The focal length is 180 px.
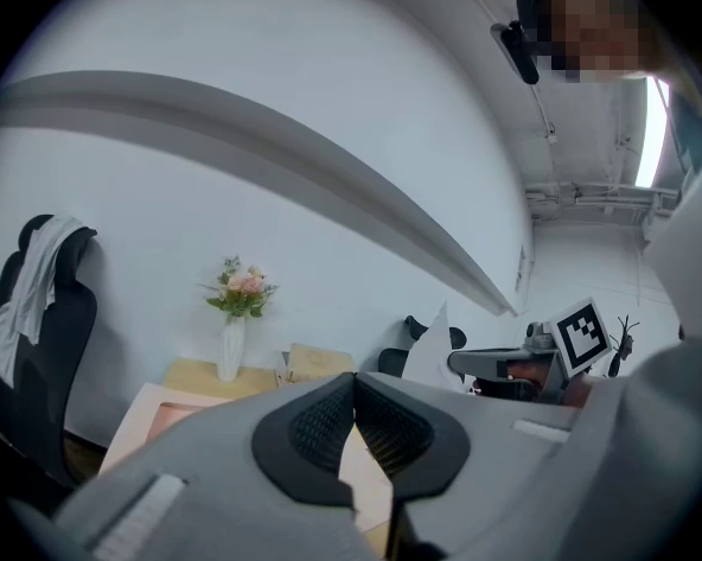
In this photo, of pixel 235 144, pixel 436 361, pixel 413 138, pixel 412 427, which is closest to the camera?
pixel 412 427

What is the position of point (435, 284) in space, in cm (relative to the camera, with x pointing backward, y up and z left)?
(-105.1, -2.0, -52.8)

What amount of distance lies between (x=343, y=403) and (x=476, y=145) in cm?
159.1

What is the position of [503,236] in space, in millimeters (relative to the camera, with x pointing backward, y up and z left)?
(-1278, 402, -1344)

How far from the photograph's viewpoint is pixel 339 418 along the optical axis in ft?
0.277

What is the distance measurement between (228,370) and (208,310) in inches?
7.95

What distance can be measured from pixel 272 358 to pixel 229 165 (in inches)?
27.06

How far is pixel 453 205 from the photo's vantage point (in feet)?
2.591

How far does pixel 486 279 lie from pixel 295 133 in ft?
4.985

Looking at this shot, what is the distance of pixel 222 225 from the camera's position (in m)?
0.480

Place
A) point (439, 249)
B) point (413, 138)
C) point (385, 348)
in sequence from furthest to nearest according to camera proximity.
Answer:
point (439, 249) → point (385, 348) → point (413, 138)

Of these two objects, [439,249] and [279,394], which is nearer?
[279,394]

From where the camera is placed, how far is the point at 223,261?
496 mm

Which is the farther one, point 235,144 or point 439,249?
point 439,249

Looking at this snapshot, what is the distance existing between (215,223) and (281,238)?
219 millimetres

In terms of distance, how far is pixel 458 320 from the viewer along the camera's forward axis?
1.292 meters

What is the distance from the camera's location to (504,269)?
138.5cm

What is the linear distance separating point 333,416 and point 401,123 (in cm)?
88.2

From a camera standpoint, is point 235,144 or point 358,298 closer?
point 235,144

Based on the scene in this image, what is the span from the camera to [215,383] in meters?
0.417

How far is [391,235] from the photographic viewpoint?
2.685ft

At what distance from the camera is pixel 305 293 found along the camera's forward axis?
64.6 centimetres

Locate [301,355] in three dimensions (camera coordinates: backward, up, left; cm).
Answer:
(-53.5, -23.9, 15.8)
